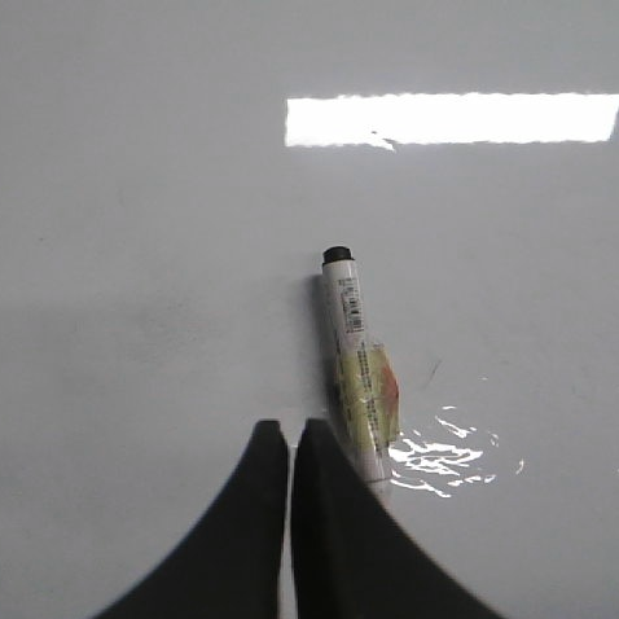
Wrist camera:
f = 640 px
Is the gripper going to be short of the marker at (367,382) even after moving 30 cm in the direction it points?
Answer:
nope
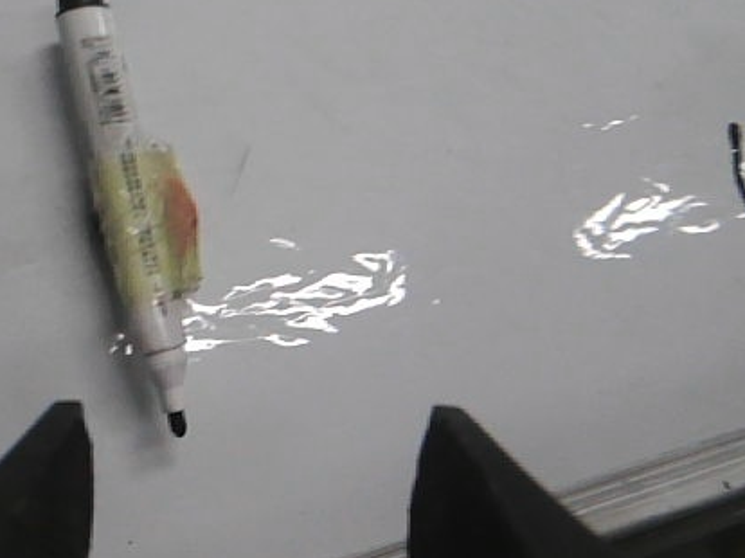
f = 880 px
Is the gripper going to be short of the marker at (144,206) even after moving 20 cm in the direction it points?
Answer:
nope
